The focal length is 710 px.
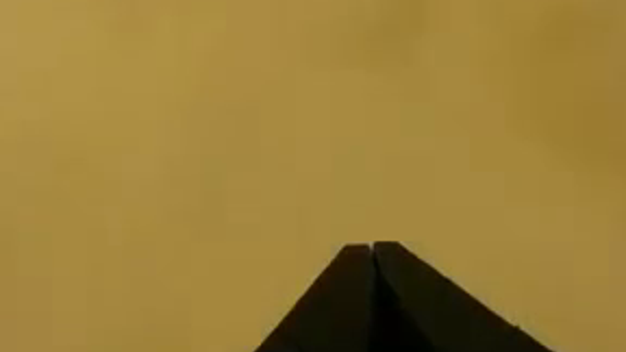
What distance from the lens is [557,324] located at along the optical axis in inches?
7.04

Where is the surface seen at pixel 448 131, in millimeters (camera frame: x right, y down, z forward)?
(37, -12, 191)

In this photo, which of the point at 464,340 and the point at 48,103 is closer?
the point at 464,340

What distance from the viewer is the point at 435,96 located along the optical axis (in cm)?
19.4

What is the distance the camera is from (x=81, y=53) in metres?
0.17

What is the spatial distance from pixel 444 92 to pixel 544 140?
0.105 feet

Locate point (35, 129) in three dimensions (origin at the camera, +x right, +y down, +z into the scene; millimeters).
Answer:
(-62, -10, 155)

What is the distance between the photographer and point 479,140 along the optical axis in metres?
0.19

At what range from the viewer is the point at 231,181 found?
6.52 inches

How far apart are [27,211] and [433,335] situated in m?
0.10

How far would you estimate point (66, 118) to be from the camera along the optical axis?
0.520ft

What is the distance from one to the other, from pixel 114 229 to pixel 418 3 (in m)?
0.11

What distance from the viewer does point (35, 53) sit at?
6.37 inches

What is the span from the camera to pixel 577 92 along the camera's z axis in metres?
0.21

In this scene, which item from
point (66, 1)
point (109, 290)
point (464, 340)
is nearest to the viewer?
point (464, 340)

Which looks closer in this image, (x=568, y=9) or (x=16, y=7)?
(x=16, y=7)

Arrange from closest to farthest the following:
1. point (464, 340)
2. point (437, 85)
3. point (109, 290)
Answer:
point (464, 340), point (109, 290), point (437, 85)

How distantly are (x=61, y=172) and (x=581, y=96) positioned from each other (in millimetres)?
148

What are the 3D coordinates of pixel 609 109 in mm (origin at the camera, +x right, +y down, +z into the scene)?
(89, -20, 211)

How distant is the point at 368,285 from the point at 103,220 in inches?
3.26

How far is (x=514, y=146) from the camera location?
0.20 meters

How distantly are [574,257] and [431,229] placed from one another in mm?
42

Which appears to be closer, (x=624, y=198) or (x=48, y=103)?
(x=48, y=103)
